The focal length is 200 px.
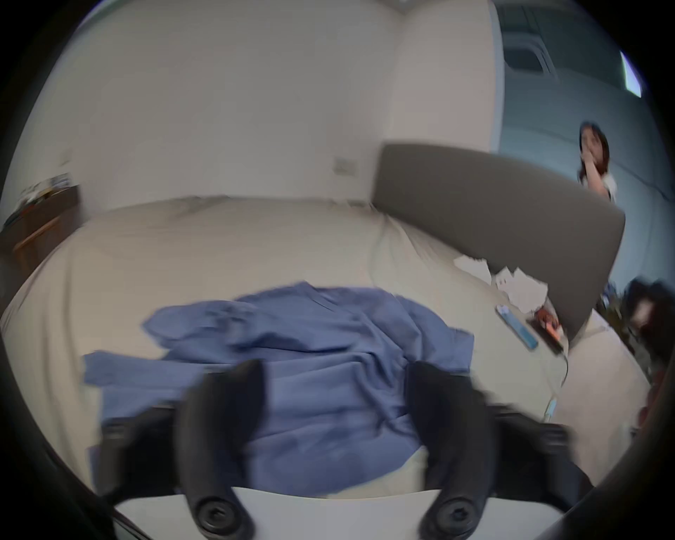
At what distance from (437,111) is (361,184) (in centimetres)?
76.9

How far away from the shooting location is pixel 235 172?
1.03 meters

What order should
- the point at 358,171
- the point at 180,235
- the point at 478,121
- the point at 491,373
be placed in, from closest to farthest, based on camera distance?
the point at 491,373 → the point at 180,235 → the point at 478,121 → the point at 358,171

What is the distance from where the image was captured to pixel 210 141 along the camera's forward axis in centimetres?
86.2

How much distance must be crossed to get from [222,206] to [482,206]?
133.9 cm

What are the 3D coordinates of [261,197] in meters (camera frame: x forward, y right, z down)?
(1.179, -0.497, -0.476)

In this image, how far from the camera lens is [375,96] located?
106.5cm

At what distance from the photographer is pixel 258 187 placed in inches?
44.86

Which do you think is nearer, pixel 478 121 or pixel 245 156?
pixel 478 121

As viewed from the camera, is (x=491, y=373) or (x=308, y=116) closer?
(x=491, y=373)

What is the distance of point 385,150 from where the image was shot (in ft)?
4.23

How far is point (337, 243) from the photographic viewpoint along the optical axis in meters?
0.75

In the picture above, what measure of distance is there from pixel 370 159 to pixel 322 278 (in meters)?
1.20

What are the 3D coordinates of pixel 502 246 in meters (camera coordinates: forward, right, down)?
(0.673, 0.711, -0.105)

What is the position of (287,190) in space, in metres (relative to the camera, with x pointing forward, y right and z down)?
(1.220, -0.334, -0.529)

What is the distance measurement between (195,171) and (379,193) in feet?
4.21

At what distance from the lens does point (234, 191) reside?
1.09m

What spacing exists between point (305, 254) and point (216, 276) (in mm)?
279

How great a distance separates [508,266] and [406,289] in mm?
547

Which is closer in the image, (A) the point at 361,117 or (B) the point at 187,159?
(B) the point at 187,159

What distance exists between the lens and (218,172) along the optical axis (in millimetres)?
986

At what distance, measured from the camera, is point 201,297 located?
1.103ft

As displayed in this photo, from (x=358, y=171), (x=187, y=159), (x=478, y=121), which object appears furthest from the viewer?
(x=358, y=171)
